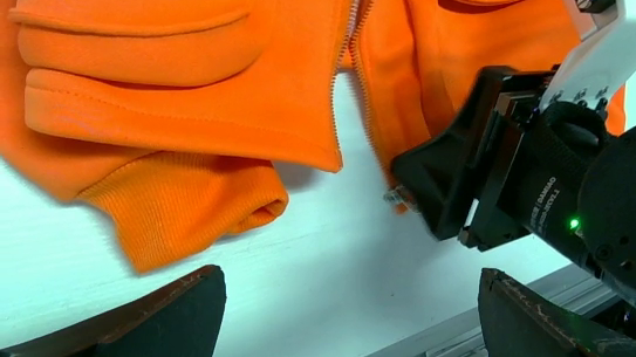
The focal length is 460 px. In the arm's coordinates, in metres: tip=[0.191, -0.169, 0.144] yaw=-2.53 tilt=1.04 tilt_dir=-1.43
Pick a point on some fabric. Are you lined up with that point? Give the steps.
Fabric: pixel (170, 68)
Where the gripper would land, going straight down: (212, 254)
Gap right in the picture ≈ -0.036 m
Gap up in the picture ≈ 0.080 m
Picture right, in the arm's axes = (cos(yaw), sin(yaw)) = (cos(-2.53), sin(-2.53)) = (-0.819, -0.574)
Picture up, in the arm's axes = (-sin(yaw), cos(yaw)) = (0.574, -0.819)
Move = gap right * picture right + gap up * picture up = -0.036 * (-0.819, -0.574) + 0.080 * (0.574, -0.819) = (0.075, -0.045) m
New position = tip + move = (0.191, -0.169) + (0.075, -0.045) = (0.266, -0.214) m
Distance to move = sqrt(0.075^2 + (-0.045)^2) = 0.087 m
Lined up (within 0.02 m)? 0.087 >= 0.02, so no
